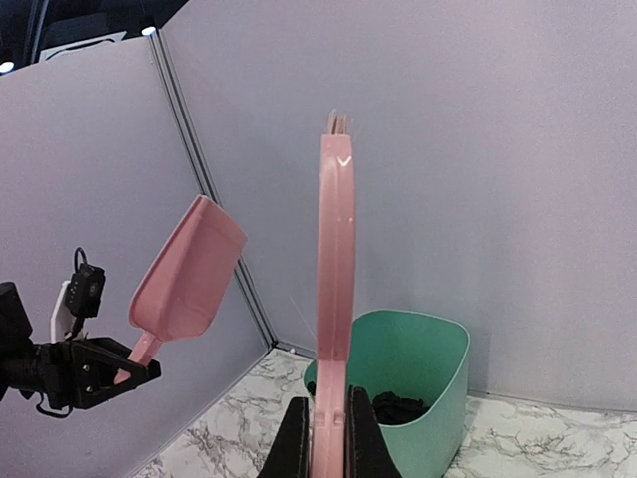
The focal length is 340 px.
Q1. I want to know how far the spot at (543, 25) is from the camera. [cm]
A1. From where the picture was taken, the spot at (543, 25) is about 30cm away.

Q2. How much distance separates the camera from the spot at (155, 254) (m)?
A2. The spot at (155, 254) sits 0.77m from the camera.

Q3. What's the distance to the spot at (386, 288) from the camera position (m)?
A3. The spot at (386, 288) has a depth from the camera of 0.66m.

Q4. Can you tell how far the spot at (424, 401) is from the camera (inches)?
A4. Relative to the camera, the spot at (424, 401) sits at a depth of 23in.

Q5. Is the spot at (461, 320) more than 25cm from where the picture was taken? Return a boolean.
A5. true

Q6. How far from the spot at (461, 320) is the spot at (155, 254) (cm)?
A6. The segment joining the spot at (155, 254) and the spot at (461, 320) has a length of 69cm.

